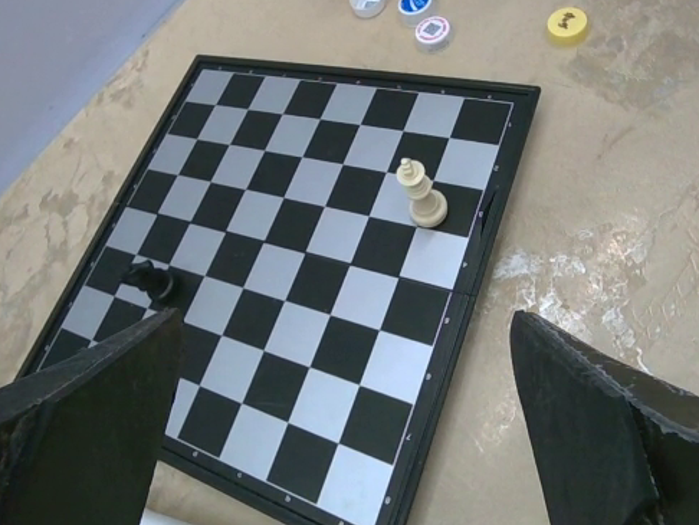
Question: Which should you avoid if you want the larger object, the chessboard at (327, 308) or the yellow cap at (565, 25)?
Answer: the yellow cap

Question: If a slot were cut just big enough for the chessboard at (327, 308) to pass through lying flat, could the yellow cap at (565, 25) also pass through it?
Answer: yes

